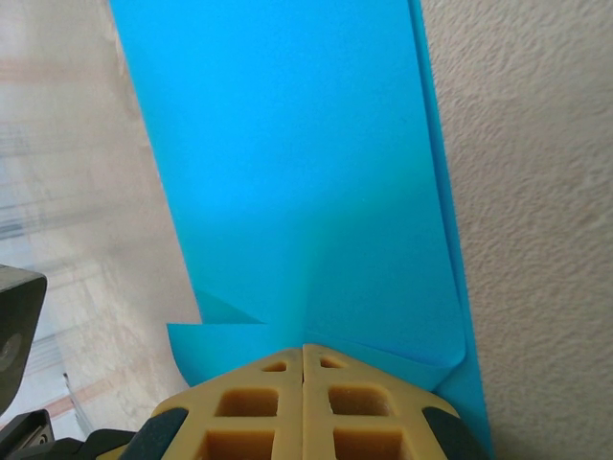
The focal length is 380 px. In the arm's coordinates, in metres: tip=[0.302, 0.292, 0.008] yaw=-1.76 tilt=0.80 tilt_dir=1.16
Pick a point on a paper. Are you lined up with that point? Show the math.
Paper: at (297, 172)
Going straight down, the gripper lands at: (310, 362)
Gap right in the image ≈ -0.002 m
Gap up in the image ≈ 0.047 m
Image right, in the arm's axes = (cos(yaw), sin(yaw)) = (cos(-1.76), sin(-1.76)) = (-0.188, -0.982)
Image up, in the arm's axes = (-sin(yaw), cos(yaw)) = (0.982, -0.188)
Move = gap right × image right + gap up × image up = -0.002 × (-0.188, -0.982) + 0.047 × (0.982, -0.188) = (0.047, -0.007) m
Goal = tip + move = (0.302, 0.292) + (0.047, -0.007) = (0.349, 0.285) m
Distance to move = √(0.047² + (-0.007)²) = 0.048 m
Lined up (within 0.02 m)? 0.048 ≥ 0.02, so no
